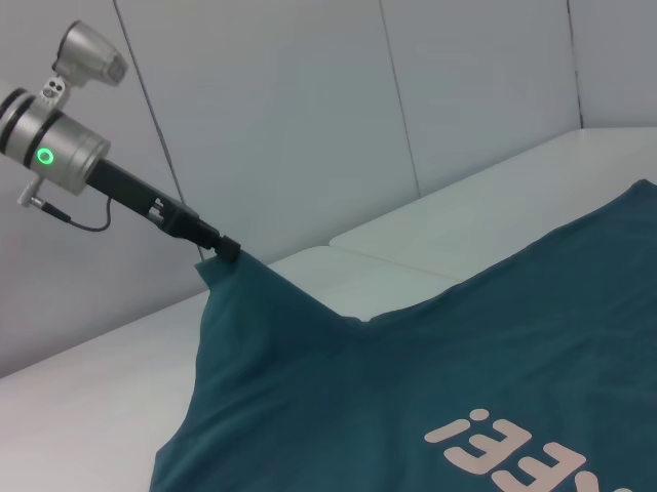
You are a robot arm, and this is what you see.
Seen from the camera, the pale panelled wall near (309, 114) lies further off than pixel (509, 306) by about 35 cm.
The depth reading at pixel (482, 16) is 107 cm.
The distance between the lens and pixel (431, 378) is 52 cm.
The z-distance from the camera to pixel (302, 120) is 95 cm.
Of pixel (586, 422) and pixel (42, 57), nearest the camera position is pixel (586, 422).
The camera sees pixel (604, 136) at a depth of 111 cm.
